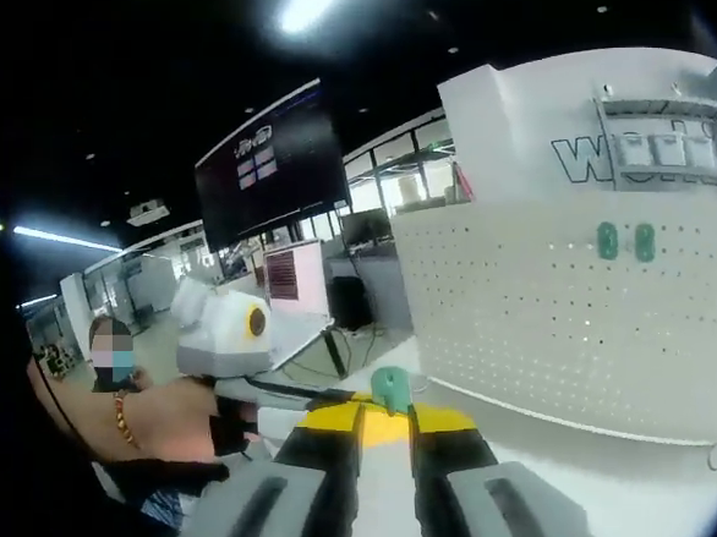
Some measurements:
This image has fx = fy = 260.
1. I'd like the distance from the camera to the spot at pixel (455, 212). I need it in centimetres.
Approx. 36.1 cm
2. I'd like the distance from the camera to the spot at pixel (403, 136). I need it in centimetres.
Approx. 398.1 cm
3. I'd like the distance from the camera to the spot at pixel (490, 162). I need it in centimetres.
Approx. 227.7 cm
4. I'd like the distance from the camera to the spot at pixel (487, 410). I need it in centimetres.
Approx. 38.5 cm
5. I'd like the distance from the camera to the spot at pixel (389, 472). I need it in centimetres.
Approx. 31.9 cm
